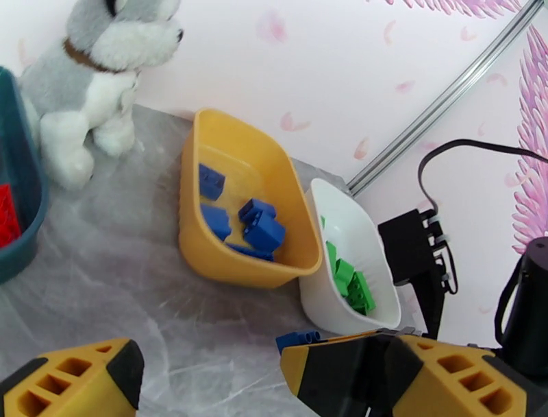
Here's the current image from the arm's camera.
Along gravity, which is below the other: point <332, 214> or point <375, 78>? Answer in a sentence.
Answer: Point <332, 214> is lower.
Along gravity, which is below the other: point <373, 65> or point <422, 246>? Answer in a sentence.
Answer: It's point <422, 246>.
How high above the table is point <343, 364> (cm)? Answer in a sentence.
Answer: It's 13.2 centimetres up.
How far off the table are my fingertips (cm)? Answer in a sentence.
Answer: I'd estimate 15.8 centimetres.
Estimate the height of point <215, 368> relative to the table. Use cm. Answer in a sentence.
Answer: Its height is 0.0 centimetres.
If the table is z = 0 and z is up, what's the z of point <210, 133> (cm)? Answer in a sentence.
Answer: It's 3.0 centimetres up.
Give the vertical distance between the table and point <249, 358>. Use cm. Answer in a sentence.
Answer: Its height is 0.0 centimetres.
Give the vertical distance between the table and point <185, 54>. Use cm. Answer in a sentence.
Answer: Its height is 10.2 centimetres.
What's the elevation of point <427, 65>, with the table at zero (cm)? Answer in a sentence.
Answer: It's 36.3 centimetres up.
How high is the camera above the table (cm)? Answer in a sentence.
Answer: It's 23.5 centimetres up.
